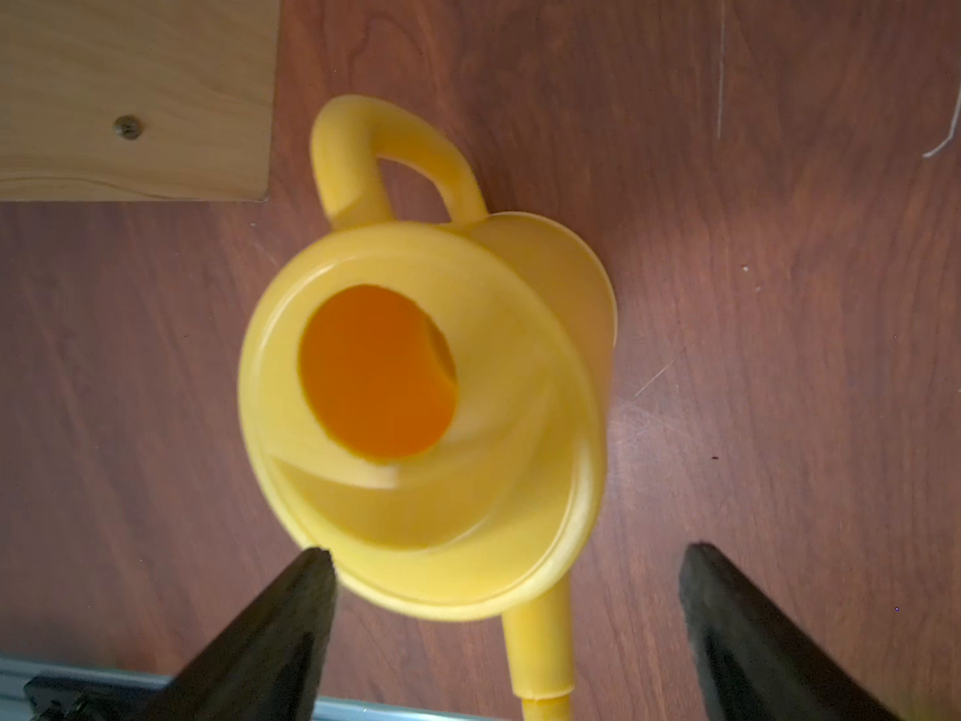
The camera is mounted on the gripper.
Along where the gripper points, the separation between its tips and the yellow watering can seen at (439, 526) is 1.3 cm.
To grasp the yellow watering can seen at (439, 526), the jaws have to slide left.
